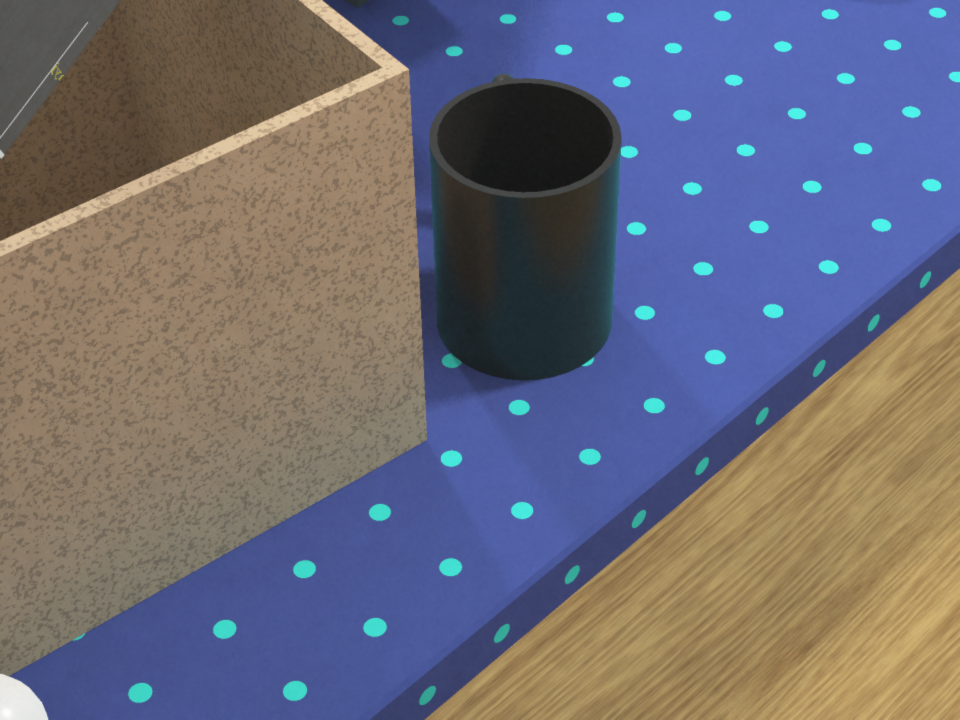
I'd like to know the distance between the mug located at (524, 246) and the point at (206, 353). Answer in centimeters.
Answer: Estimated: 13.5cm.
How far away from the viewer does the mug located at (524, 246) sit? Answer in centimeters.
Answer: About 67.0cm from the camera.
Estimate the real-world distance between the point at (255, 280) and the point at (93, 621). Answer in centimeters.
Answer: Just about 13.8cm.
